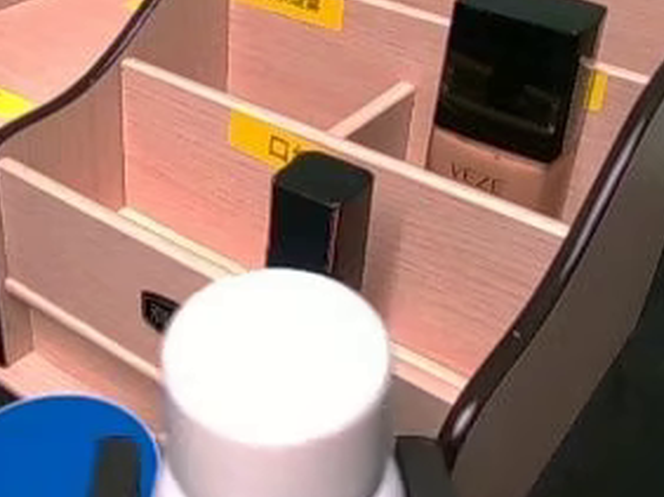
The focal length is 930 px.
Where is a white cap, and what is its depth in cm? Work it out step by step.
Pixel: (274, 354)
Opposite edges: (169, 405), (385, 399)
Apparent size = √((385 - 169)² + (405 - 399)²) = 216 px
Real size ≈ 3.0 cm
Depth = focal length · real size / apparent size = 930 · 3.0 / 216 = 12.9 cm
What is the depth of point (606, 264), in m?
0.257
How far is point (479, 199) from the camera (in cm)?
24.8
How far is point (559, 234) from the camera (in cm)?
23.5
